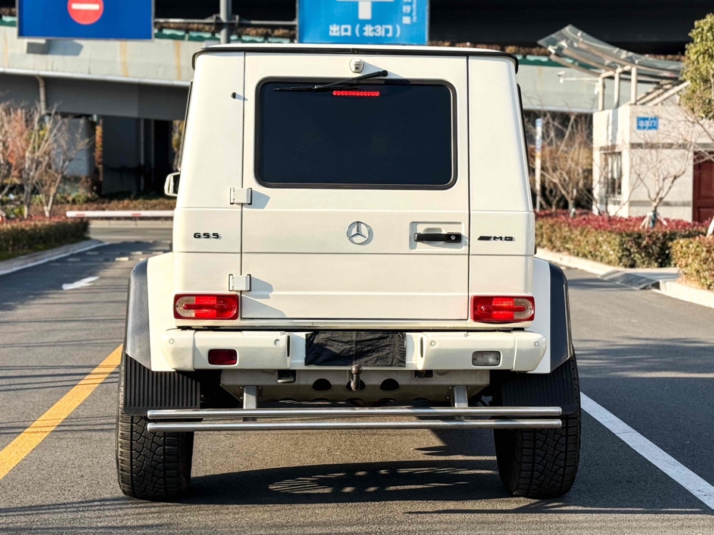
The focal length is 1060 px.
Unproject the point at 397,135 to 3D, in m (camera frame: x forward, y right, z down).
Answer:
(5.36, 0.21, -0.67)

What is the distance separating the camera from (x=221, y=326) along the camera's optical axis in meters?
5.20

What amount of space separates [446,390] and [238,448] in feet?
6.51

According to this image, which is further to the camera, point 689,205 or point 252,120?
point 689,205

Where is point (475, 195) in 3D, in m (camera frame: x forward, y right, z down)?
(5.25, 0.59, -0.36)

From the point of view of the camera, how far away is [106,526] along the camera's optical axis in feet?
16.7

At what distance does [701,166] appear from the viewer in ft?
101

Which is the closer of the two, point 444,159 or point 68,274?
point 444,159

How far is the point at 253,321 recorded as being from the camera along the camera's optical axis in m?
5.21

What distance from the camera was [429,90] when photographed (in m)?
5.38

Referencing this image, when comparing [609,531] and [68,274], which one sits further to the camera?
[68,274]

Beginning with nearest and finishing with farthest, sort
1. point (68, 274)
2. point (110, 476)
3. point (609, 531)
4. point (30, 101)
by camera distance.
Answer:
point (609, 531) → point (110, 476) → point (68, 274) → point (30, 101)

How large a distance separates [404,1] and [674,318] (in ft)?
29.1

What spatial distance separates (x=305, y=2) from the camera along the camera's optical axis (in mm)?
20141

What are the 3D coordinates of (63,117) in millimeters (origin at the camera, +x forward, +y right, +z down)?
(48219, -13370, -6814)

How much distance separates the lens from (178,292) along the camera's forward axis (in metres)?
5.17

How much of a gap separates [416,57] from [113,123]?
54236mm

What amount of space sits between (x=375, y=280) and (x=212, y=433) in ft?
8.61

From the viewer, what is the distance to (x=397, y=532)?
5.02 meters

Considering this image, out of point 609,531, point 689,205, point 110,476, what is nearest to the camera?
point 609,531

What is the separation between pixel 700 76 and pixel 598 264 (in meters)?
4.95

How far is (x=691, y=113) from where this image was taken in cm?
2509

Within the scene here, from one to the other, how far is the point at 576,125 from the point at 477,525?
38245 mm
